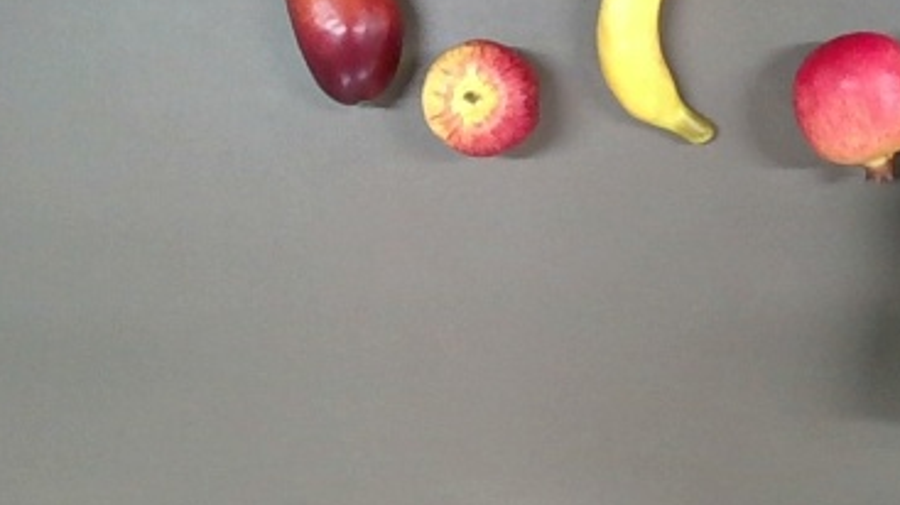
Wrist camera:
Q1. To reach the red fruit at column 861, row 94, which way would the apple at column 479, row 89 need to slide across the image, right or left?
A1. Right

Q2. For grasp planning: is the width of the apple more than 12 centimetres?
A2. No

